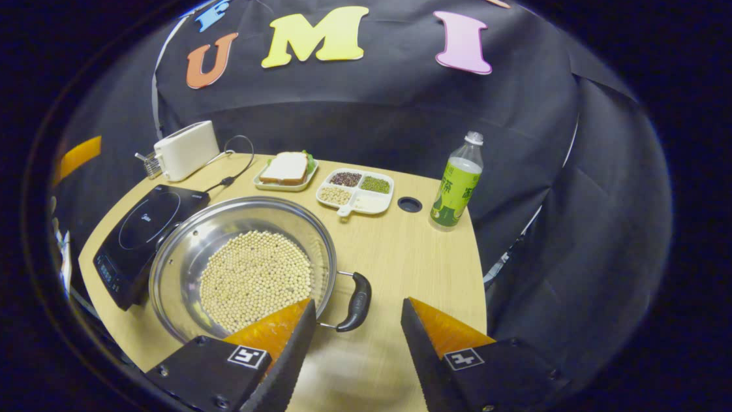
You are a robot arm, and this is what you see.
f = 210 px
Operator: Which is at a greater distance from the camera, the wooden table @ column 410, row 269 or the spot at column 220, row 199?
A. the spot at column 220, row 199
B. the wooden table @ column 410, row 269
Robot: A
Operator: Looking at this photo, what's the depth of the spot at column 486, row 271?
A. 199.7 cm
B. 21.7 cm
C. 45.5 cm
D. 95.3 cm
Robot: D
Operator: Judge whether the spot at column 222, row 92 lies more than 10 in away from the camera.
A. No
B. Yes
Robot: B
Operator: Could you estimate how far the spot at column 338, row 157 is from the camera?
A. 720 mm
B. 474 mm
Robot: A
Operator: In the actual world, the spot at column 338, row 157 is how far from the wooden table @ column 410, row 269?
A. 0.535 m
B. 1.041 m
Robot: A
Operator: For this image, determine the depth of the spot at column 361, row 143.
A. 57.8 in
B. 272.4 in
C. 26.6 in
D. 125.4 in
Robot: C
